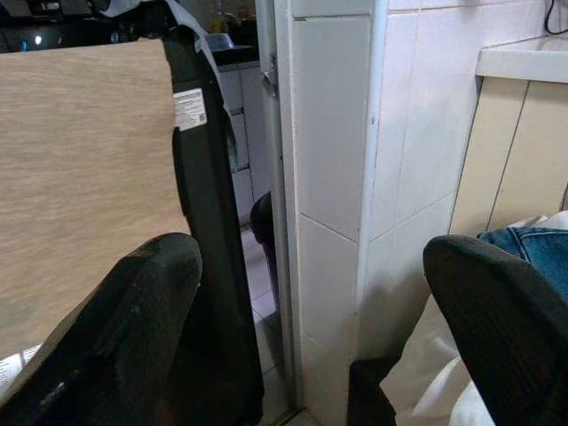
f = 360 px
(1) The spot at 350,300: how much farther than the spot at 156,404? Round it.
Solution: 20 inches
